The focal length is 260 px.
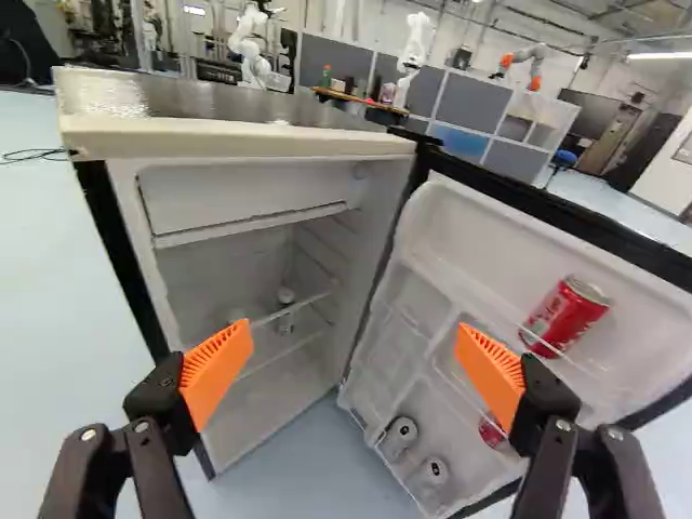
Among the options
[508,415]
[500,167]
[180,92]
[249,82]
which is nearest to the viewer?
[508,415]

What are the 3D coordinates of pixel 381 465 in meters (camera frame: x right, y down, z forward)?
(0.065, 0.538, 0.708)

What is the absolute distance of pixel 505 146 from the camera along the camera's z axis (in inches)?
135.57

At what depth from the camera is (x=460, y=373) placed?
0.492 meters

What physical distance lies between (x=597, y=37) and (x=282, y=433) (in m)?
10.494

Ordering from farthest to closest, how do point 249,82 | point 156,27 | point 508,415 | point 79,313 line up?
point 156,27 → point 249,82 → point 79,313 → point 508,415

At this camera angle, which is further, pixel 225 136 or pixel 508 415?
pixel 225 136

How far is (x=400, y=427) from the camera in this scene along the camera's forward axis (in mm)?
637

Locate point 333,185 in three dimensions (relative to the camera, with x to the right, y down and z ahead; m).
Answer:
(-0.045, -0.161, 0.490)

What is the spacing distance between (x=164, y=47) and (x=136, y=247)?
865.6 centimetres

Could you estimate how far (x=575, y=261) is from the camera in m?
0.329

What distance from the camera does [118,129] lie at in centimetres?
18.9

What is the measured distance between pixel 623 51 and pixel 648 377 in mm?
10247

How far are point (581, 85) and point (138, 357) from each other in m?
10.310

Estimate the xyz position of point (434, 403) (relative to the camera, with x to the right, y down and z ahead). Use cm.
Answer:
(17.1, 29.8, 57.6)

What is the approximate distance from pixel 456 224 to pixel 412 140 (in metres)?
0.167

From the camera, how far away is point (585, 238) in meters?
0.318

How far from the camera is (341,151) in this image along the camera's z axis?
1.136ft

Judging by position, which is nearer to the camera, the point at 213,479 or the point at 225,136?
the point at 225,136

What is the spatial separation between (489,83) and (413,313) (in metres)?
3.693

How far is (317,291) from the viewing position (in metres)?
0.790

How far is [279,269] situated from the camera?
0.831m

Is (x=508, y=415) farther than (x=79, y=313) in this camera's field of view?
No
